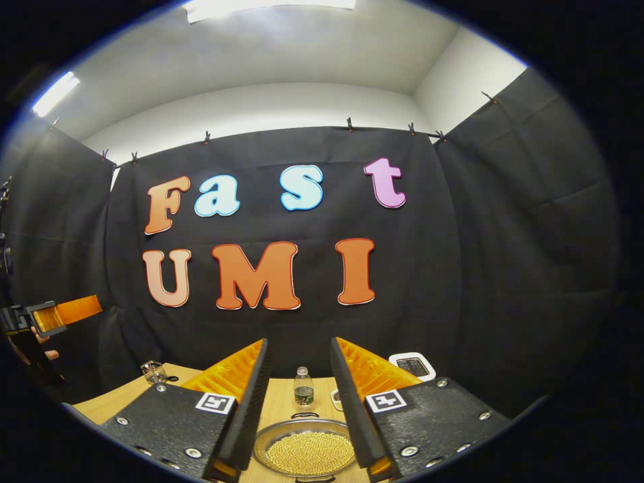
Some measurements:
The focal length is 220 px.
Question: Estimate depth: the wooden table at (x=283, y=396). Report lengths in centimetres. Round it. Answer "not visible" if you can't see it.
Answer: 56cm

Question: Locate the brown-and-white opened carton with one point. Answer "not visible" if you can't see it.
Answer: not visible

